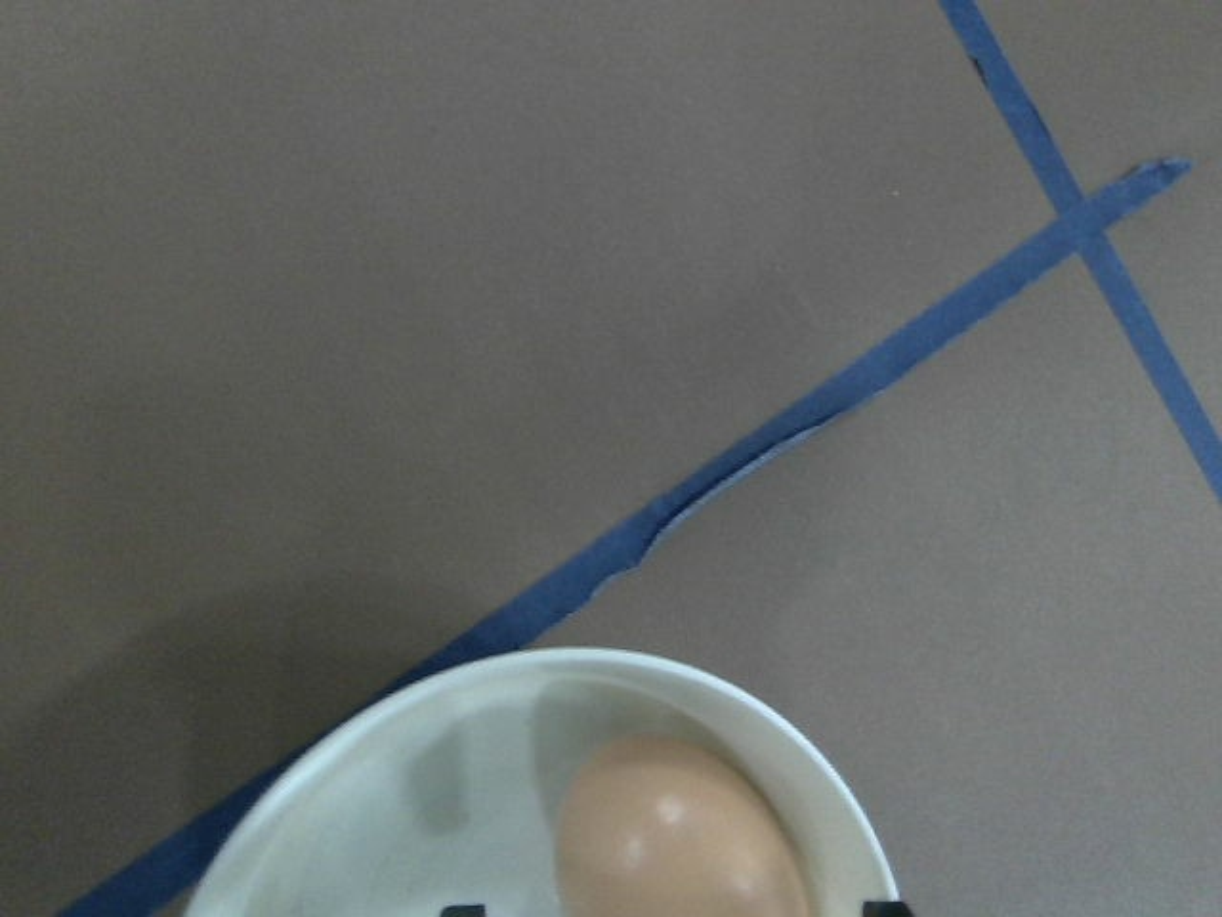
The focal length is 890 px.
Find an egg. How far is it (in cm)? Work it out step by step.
Pixel: (663, 831)
Endpoints: (558, 826), (779, 826)
Apparent span = 779 - 558 = 221 px
Real span: about 4.4 cm
Distance = focal length * real span / apparent span = 890 * 4.4 / 221 = 17.7 cm
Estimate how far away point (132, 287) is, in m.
0.171
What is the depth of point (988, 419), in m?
0.218
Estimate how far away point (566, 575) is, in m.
0.190
